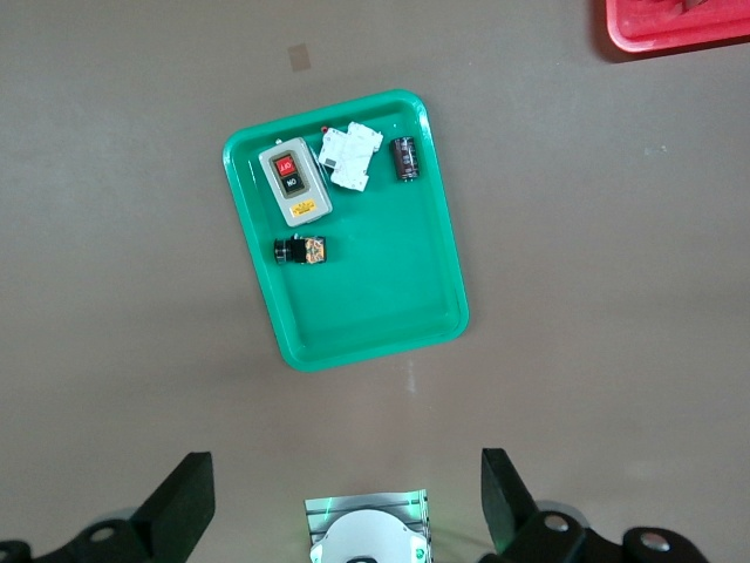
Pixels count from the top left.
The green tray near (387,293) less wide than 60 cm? yep
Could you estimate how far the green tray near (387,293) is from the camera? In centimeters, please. 63.4 cm
